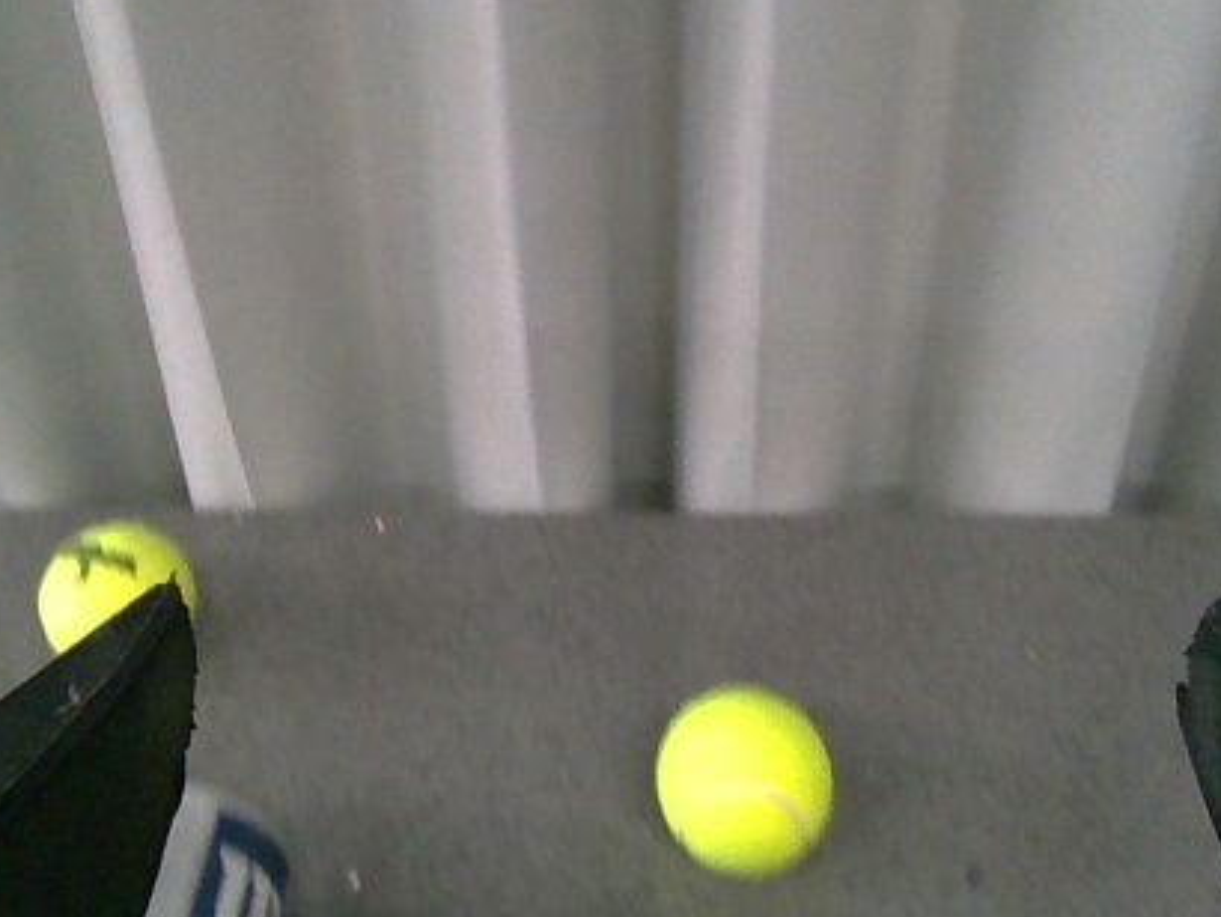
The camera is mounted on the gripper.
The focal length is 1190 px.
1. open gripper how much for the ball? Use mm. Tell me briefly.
Approximately 68 mm.
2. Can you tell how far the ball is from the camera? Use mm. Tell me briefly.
Around 440 mm.
